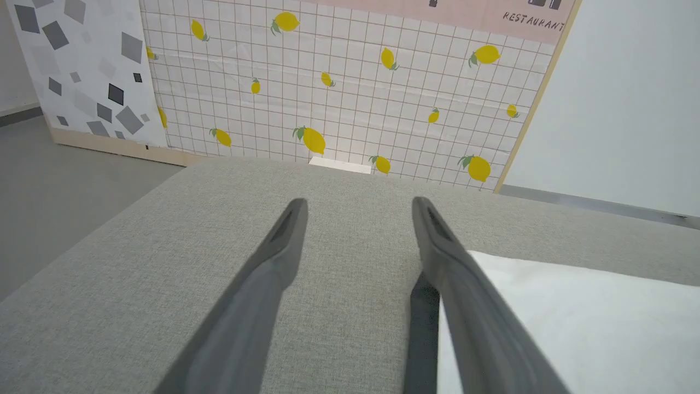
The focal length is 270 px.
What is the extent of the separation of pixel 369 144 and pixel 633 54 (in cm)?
95.6

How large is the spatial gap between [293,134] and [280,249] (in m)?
0.920

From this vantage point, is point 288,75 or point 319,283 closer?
point 319,283

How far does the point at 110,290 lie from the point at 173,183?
19.2cm

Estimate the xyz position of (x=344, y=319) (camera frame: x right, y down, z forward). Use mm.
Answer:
(-4, 108, 219)

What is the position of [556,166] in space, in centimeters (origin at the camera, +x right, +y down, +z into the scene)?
(85.8, -8.9, 108.9)

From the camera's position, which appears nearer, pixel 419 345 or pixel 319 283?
pixel 419 345

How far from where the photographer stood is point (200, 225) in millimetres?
302

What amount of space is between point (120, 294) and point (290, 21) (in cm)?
81.3

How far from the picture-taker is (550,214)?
400 mm

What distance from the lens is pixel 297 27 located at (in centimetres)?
78.9

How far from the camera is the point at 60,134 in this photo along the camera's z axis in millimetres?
1074

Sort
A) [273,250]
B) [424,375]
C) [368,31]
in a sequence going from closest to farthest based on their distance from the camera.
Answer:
[273,250], [424,375], [368,31]

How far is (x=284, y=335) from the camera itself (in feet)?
0.668

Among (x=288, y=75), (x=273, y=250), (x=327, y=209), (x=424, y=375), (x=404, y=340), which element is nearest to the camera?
(x=273, y=250)

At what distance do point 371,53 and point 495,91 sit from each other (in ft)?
1.305

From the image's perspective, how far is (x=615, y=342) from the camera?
0.218 metres

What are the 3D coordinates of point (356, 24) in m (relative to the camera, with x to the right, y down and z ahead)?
(0.022, -0.473, 0.772)

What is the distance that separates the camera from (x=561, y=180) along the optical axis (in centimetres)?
111.8

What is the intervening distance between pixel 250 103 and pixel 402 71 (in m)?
0.519

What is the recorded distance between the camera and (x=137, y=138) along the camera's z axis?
3.422 feet

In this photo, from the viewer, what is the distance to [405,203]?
0.377 m

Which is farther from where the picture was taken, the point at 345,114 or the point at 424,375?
the point at 345,114
